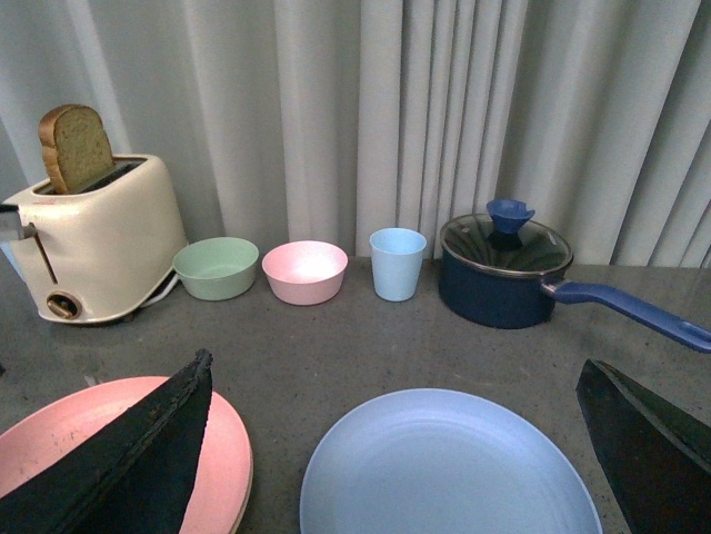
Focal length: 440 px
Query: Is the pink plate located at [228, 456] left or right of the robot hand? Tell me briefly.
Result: My answer: left.
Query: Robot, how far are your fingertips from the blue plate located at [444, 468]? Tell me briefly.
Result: I estimate 323mm.
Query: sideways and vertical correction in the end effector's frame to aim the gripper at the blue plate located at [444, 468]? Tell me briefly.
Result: The gripper should go 68mm right and 267mm down.
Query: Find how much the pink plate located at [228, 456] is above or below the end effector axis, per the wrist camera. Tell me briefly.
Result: Nudge it 248mm down.
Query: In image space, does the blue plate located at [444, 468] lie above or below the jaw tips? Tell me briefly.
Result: In the photo, the blue plate located at [444, 468] is below the jaw tips.
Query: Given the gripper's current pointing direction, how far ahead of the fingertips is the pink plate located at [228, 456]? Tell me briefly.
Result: Around 166mm to go.
